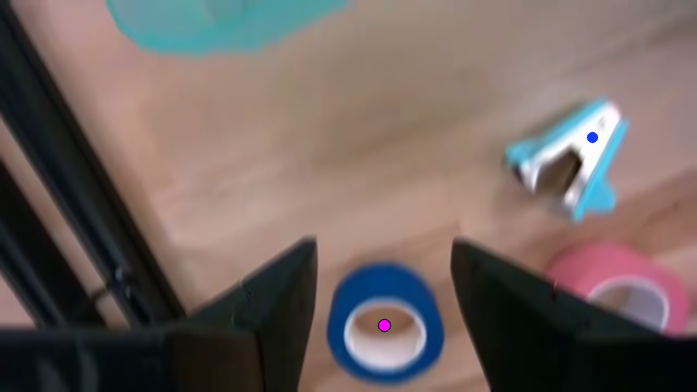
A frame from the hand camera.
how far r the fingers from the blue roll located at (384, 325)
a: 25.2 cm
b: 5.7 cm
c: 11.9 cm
c
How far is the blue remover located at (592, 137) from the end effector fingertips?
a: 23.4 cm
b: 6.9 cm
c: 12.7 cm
c
